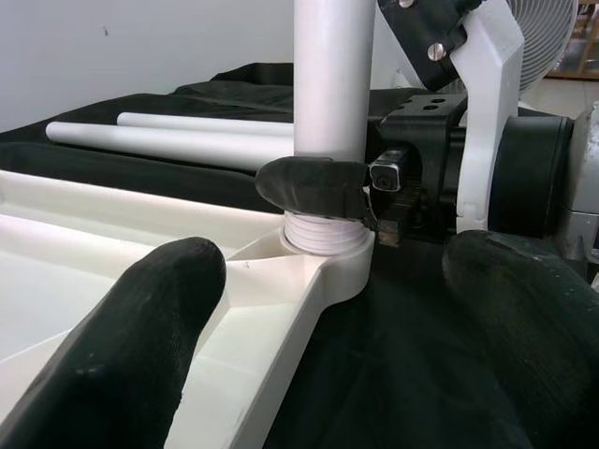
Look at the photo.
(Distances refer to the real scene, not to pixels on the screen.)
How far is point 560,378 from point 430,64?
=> 3.9 inches
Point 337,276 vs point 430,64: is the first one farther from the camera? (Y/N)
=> Y
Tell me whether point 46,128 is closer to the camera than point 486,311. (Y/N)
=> N
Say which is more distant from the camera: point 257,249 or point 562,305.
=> Point 257,249
